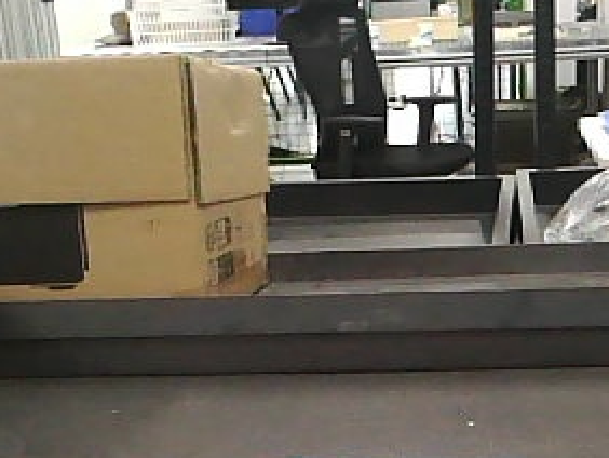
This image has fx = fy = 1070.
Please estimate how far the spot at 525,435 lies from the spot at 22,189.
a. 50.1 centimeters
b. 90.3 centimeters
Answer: a.
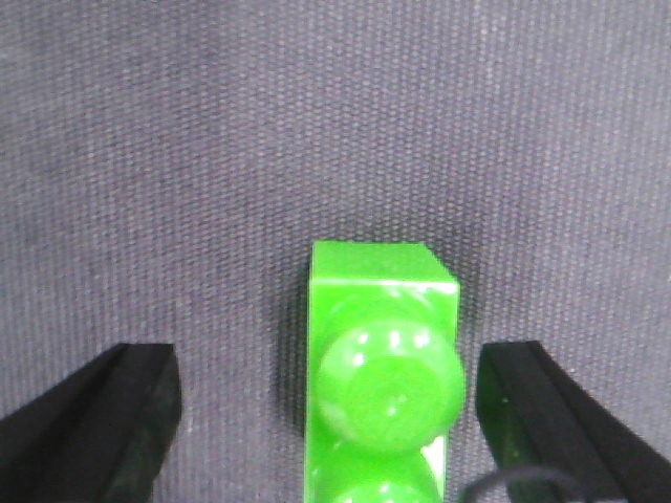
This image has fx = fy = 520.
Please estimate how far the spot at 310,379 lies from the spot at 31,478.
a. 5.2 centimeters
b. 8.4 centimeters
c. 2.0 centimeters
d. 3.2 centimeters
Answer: a.
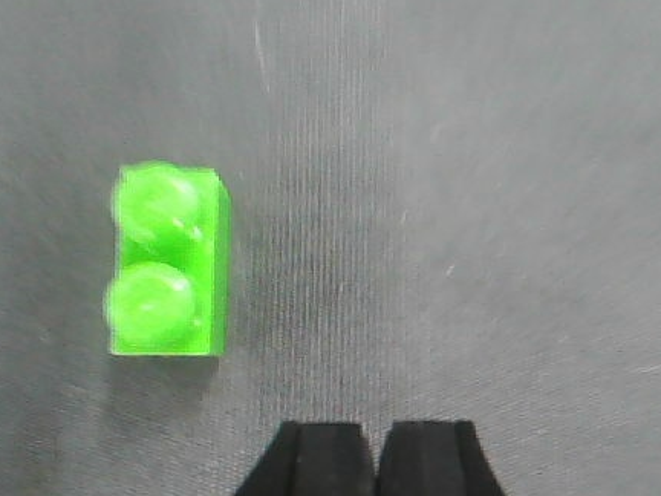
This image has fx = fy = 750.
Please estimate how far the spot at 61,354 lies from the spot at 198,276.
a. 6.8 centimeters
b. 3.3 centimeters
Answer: a.
